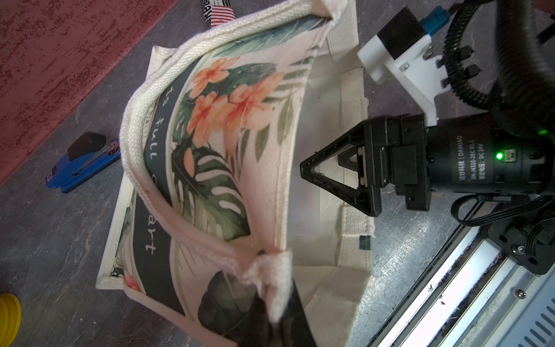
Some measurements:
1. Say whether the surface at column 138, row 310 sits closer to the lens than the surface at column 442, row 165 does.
No.
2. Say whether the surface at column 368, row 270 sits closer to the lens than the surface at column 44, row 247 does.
Yes.
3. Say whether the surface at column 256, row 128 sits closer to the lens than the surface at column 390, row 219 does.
Yes.
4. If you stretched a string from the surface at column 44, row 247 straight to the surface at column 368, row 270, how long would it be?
Looks like 0.592 m.
